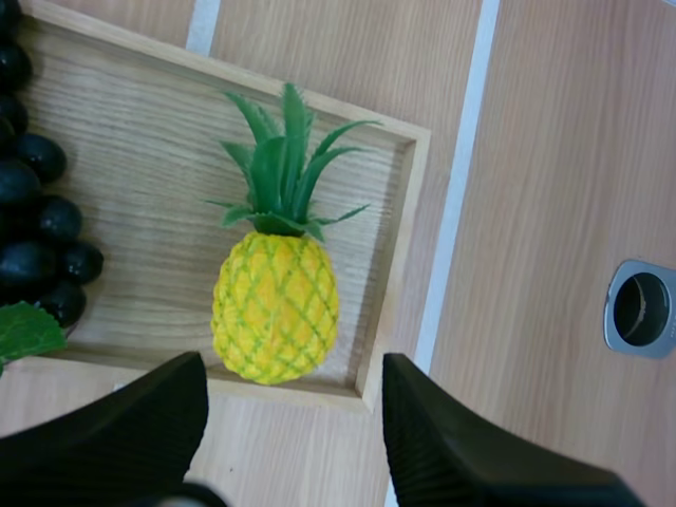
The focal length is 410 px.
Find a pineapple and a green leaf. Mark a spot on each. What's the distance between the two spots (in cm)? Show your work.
Pineapple: pixel (276, 295), depth ≈ 16.5 cm
Green leaf: pixel (29, 332), depth ≈ 16.0 cm
Gap in the image plane ≈ 9.8 cm
Depth gap = 16.5 − 16.0 = 0.5 cm
Distance = √(gap in the image plane² + depth gap²) = √(9.8² + 0.5²) = 9.8 cm
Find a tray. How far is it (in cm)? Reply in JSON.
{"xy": [137, 110], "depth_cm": 20.1}
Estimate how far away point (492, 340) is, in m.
0.27
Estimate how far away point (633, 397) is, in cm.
30.4
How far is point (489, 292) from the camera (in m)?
0.27
